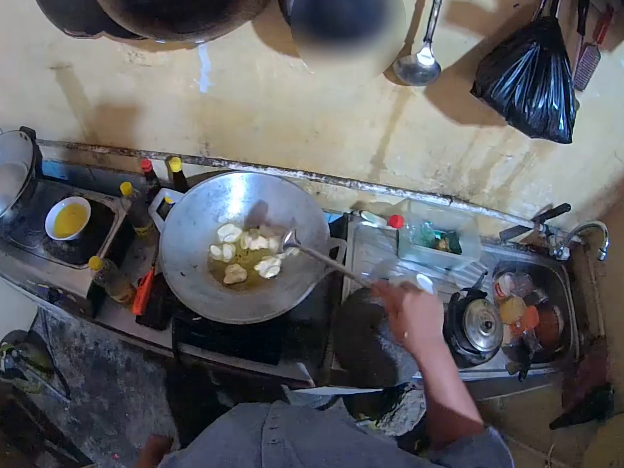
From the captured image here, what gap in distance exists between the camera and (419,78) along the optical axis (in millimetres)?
532

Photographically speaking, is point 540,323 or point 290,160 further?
point 540,323

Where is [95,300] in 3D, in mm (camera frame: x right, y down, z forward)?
(-592, 200, 709)

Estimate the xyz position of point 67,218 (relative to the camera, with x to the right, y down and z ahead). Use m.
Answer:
(-0.687, -0.034, 0.693)

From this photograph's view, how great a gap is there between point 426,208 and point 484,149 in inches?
9.18

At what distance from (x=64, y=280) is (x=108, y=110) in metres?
0.50

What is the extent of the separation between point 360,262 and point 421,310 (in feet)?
1.35

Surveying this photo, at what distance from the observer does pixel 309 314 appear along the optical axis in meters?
0.80

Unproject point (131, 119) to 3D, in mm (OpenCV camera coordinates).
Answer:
(-480, -310, 704)

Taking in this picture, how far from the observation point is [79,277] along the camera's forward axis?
67.3 centimetres

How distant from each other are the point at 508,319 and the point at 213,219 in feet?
3.18

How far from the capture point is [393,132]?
2.231 feet

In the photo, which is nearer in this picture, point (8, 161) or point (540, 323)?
point (8, 161)

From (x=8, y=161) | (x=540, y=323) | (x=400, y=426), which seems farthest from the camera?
(x=400, y=426)

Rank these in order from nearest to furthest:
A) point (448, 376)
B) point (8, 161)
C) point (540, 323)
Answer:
point (448, 376) < point (8, 161) < point (540, 323)

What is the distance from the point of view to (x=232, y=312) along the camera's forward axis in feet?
2.21

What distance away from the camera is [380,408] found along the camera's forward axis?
101.0 centimetres

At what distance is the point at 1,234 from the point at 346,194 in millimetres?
1101

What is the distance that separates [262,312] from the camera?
2.286 feet

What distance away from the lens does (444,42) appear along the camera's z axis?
44.9 cm

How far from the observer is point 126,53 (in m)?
0.52

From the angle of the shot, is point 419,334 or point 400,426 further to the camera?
point 400,426

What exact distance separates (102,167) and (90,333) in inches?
37.09
